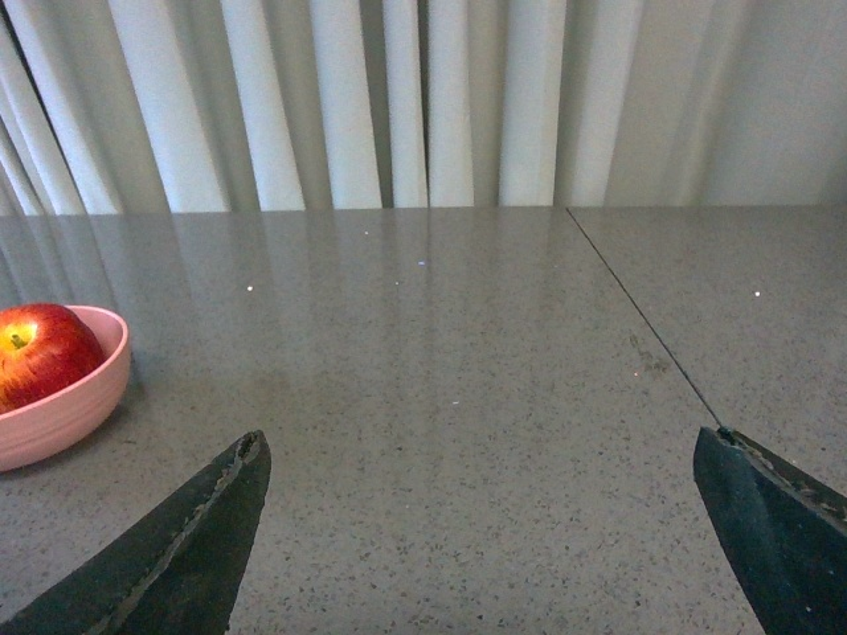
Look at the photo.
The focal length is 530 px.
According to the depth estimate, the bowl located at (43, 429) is 28.3 centimeters from the camera.
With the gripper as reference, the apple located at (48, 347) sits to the left.
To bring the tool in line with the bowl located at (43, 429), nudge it left.
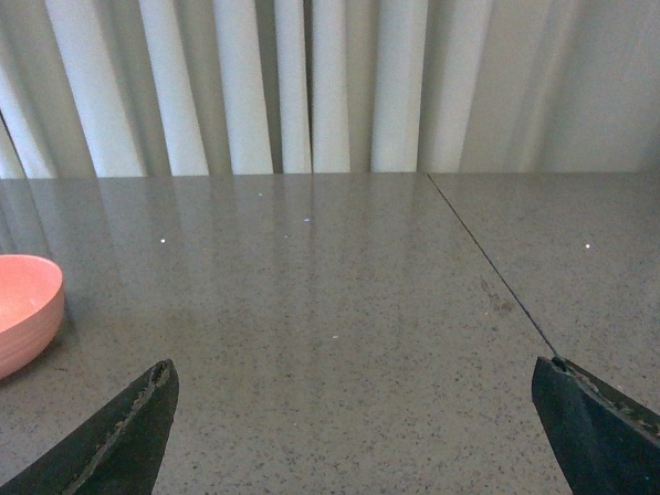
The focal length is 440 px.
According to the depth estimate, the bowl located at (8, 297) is 37.9 centimeters from the camera.
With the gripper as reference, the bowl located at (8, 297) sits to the left.
